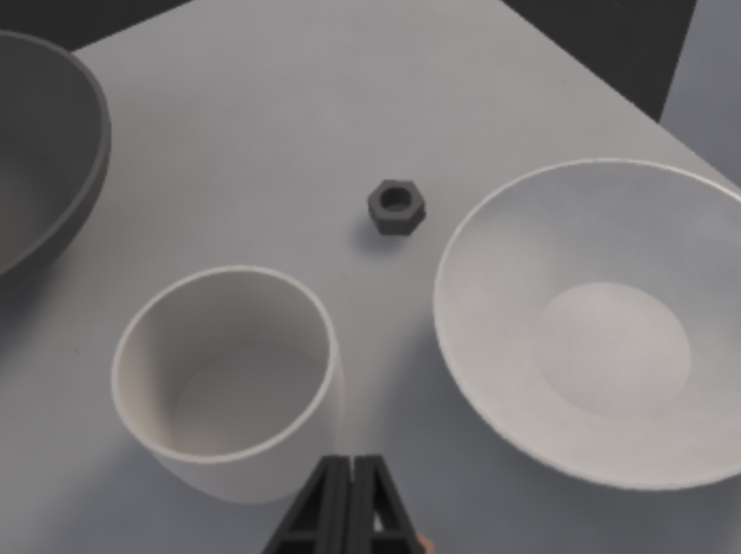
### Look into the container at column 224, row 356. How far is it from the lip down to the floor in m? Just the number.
0.04

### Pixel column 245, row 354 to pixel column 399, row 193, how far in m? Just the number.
0.09

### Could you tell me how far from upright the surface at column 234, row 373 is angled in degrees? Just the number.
90

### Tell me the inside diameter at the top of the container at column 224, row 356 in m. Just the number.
0.06

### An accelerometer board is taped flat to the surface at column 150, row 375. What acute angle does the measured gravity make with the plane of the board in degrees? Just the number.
3

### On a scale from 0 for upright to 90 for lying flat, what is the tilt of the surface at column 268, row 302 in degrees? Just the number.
3

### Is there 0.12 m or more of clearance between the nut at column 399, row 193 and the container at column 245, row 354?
No.

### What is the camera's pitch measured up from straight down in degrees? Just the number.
35

